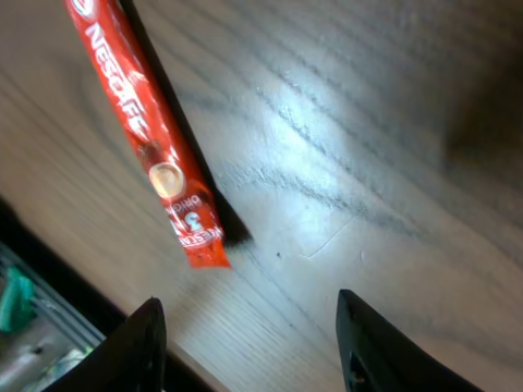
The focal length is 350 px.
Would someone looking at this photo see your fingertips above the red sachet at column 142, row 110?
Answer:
No.
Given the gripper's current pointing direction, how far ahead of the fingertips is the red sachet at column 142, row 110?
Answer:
Roughly 86 millimetres.
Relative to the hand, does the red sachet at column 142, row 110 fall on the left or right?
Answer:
Left for the red sachet at column 142, row 110.
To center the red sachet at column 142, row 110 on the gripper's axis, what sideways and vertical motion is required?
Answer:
Move the gripper 45 millimetres left and 40 millimetres up.
